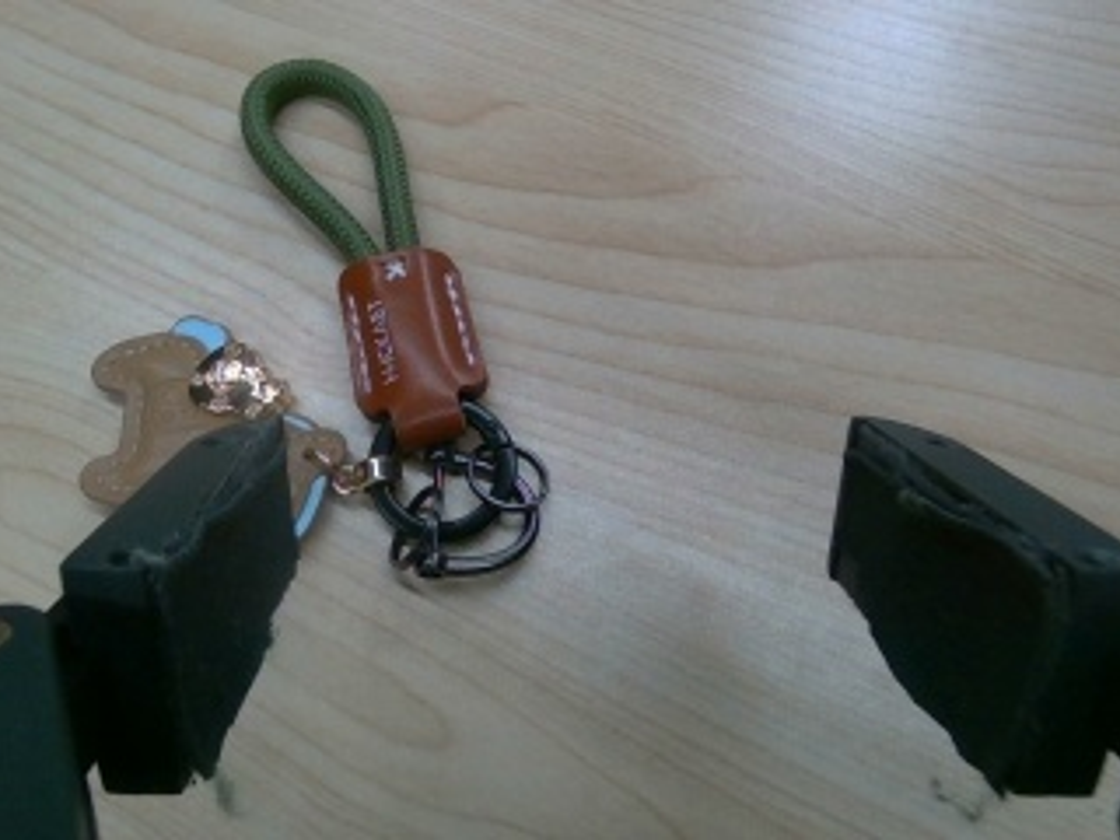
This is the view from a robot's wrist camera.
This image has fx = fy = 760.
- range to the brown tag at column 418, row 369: 14.2 cm
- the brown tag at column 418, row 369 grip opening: 2.4 cm
